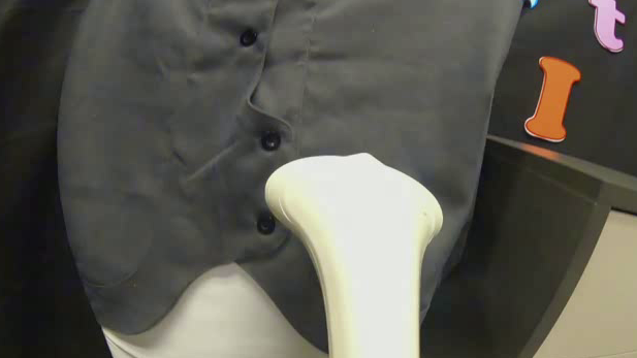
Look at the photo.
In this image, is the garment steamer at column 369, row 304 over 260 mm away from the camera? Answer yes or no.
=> no
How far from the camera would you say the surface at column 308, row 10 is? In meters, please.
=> The camera is 0.273 m from the surface at column 308, row 10.
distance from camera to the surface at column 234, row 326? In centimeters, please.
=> About 30.2 cm.
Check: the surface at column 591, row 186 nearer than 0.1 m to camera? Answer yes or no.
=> no
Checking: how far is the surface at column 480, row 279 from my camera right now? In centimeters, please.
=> It's about 26.5 cm away.
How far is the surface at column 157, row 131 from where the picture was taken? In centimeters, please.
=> The depth is 29.5 cm.
